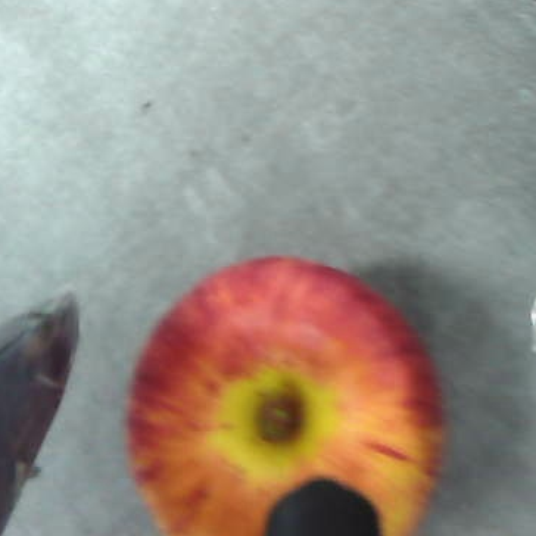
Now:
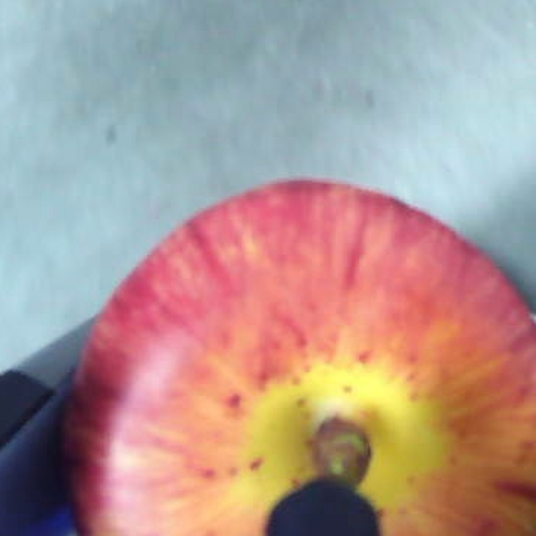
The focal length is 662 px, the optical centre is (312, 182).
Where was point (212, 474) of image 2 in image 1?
moved
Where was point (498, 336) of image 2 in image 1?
moved
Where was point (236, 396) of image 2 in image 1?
moved
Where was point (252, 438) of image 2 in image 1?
moved
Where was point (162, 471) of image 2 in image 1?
moved
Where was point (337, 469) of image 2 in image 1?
moved
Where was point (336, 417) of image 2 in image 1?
moved
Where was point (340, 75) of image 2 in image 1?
hidden
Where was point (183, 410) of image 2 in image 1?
moved
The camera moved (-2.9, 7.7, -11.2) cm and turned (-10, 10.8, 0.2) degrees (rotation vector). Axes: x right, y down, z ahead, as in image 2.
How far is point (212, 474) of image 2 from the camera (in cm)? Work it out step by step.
Same point in image 1: it moved, so can't triangulate
Depth by eye ≈ 9.9 cm
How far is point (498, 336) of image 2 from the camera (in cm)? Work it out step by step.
Same point in image 1: it moved, so can't triangulate
Depth by eye ≈ 10.5 cm
